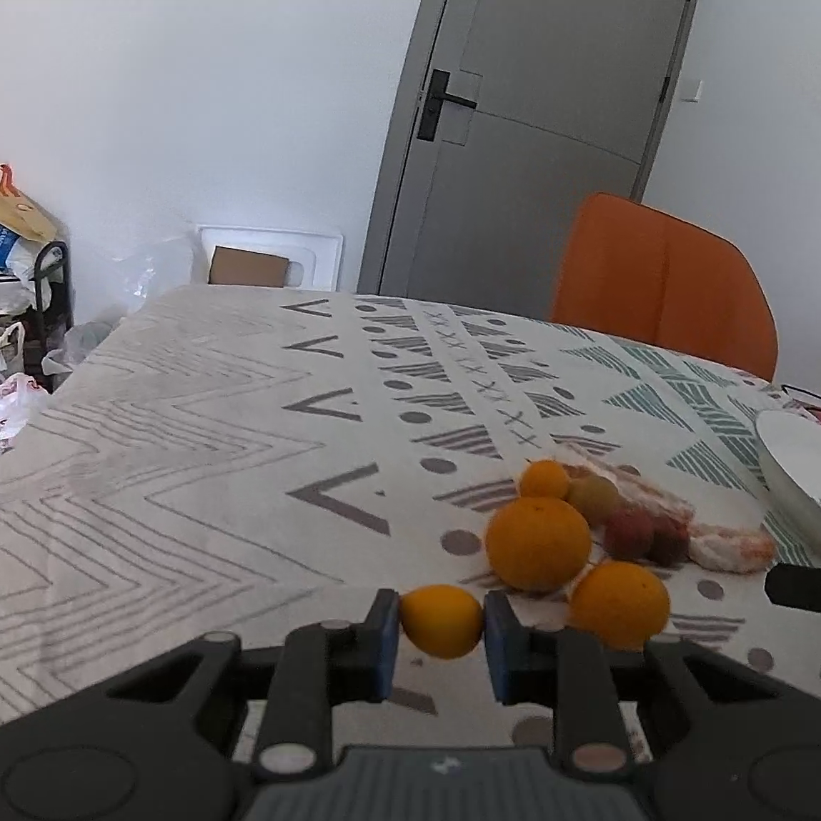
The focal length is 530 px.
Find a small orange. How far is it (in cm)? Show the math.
Pixel: (539, 543)
Endpoints: (484, 544), (591, 544)
Span in pixels = 591 - 484 = 107 px
Actual span ~ 4.3 cm
Depth = focal length * actual span / span in pixels = 530 * 4.3 / 107 = 21.3 cm
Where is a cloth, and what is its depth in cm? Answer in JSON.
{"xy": [254, 459], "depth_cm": 24.3}
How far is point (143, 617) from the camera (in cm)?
16.0
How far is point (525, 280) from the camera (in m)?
1.703
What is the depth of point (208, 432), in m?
0.252
